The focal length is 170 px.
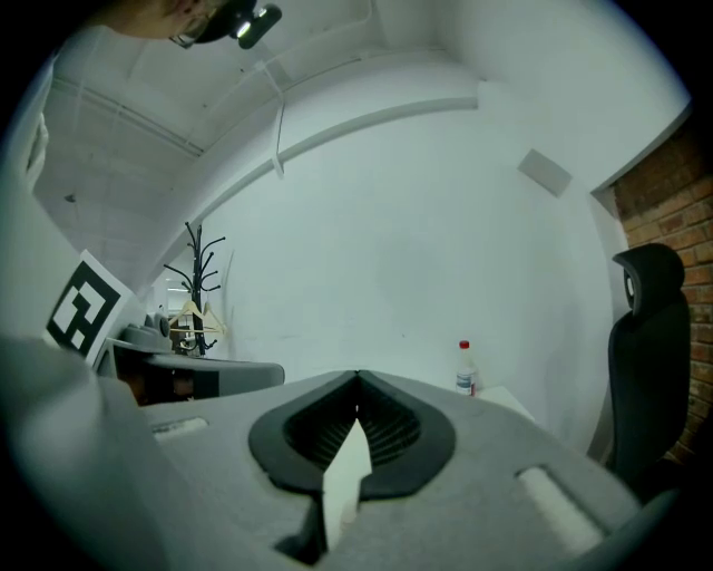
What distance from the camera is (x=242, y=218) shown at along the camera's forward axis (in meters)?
1.026

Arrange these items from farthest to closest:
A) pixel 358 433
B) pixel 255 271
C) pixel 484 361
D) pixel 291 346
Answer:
1. pixel 255 271
2. pixel 291 346
3. pixel 484 361
4. pixel 358 433

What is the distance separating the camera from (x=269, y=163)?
3.087 feet

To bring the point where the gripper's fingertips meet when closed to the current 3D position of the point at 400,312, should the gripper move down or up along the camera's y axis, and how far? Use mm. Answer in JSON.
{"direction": "down", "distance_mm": 58}

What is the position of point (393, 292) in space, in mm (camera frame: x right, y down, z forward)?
(145, 32, 660)

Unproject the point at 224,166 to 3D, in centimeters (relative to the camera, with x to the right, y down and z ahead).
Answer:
(-126.7, -112.5, 115.5)

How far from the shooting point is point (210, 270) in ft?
3.683

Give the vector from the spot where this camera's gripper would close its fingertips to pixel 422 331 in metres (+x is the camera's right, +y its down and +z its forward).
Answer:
(0.258, 0.128, 0.505)

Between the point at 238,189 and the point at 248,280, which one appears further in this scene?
the point at 238,189

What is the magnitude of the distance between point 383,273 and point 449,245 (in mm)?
286

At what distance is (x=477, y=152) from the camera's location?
0.580 meters

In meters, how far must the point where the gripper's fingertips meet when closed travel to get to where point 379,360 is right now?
0.612

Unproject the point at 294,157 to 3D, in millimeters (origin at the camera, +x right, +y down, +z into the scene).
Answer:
(-416, -841, 922)

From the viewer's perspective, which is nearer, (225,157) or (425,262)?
(425,262)

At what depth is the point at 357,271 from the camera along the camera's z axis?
716mm

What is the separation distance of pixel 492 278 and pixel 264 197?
1.333 m

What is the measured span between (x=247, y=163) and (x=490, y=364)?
75.91 inches

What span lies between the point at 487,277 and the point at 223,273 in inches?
61.45

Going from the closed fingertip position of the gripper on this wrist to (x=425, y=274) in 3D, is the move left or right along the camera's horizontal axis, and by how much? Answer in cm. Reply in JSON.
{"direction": "right", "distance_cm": 27.0}

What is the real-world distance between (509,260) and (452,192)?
14.38 inches

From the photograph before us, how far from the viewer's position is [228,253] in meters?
1.038

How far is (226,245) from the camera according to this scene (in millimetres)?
1061

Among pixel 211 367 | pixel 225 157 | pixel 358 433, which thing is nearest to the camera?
pixel 211 367

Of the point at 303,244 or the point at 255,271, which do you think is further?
the point at 255,271

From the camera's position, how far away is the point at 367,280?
2.291ft

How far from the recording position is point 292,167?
0.916 meters

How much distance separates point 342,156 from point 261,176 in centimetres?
66.5
